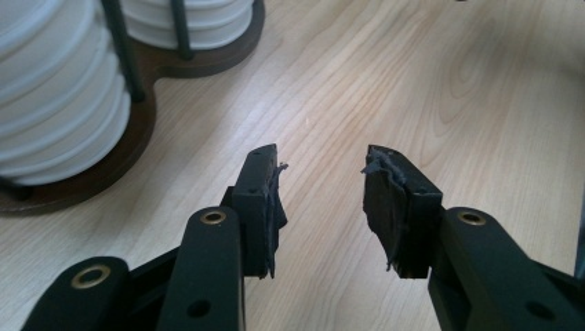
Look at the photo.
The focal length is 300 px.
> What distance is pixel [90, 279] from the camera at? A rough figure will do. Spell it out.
Fifty-seven millimetres
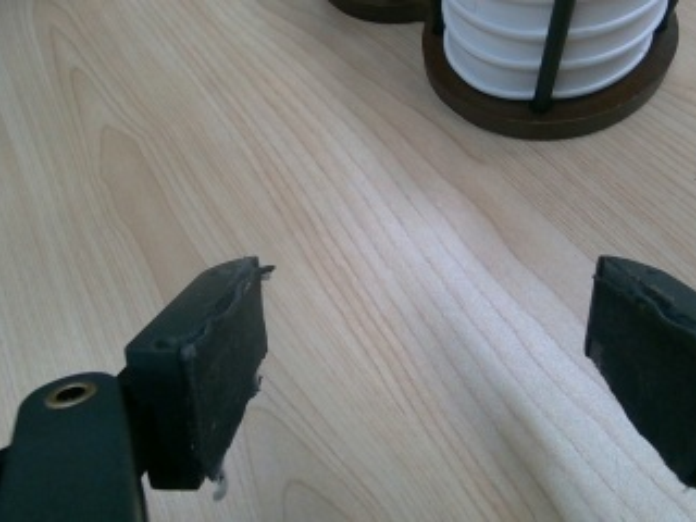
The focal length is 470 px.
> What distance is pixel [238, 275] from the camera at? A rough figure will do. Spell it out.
Ninety-three millimetres
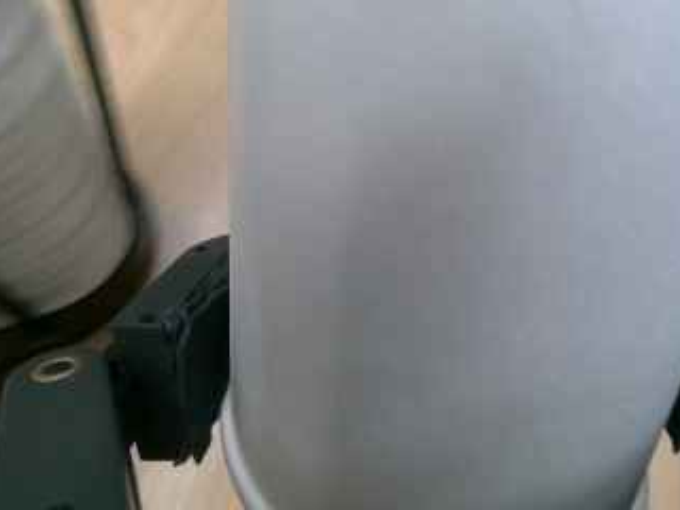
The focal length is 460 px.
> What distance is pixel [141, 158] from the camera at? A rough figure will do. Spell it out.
Two hundred forty millimetres
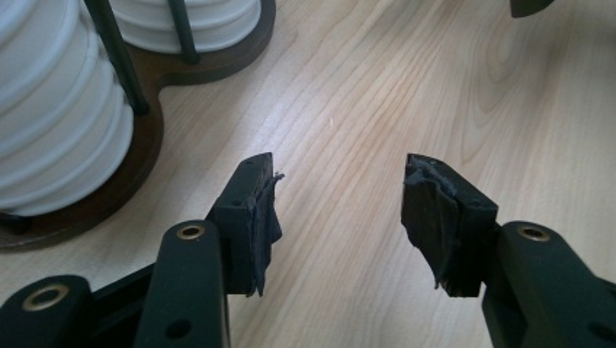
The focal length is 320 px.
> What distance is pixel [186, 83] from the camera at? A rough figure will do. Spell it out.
One hundred sixty-three millimetres
